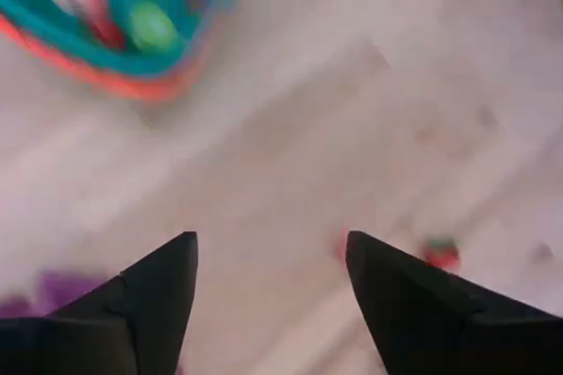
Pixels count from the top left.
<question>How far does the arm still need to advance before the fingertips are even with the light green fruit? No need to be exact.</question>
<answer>roughly 238 millimetres</answer>
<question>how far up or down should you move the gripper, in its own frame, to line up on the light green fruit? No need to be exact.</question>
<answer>84 millimetres up</answer>
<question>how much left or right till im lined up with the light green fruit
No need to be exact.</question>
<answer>93 millimetres left</answer>
